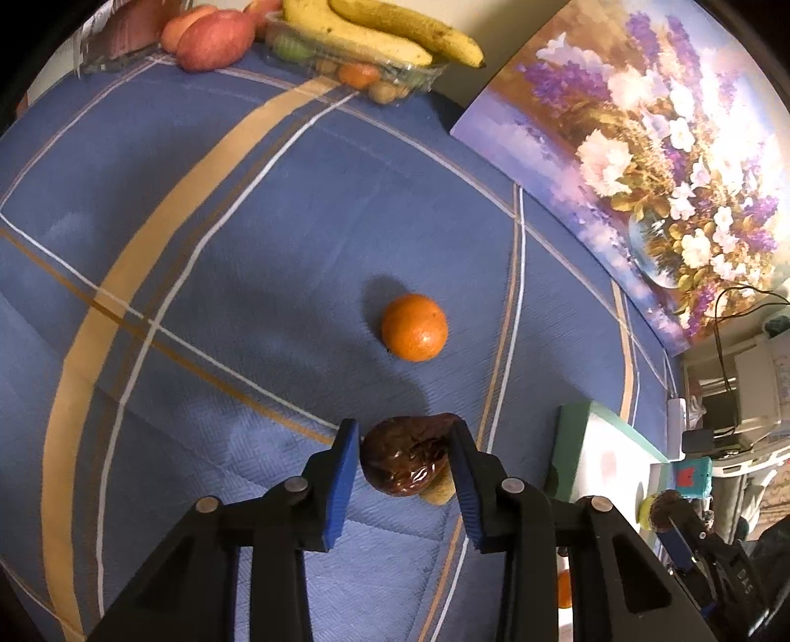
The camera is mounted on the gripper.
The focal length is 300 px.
- Is the orange fruit seen at x=415, y=331 more than 70 mm wide from edge to edge?
- No
- To place the orange fruit seen at x=415, y=331 at the brown wrinkled date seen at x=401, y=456, would a person move it down or up in the picture?
- Down
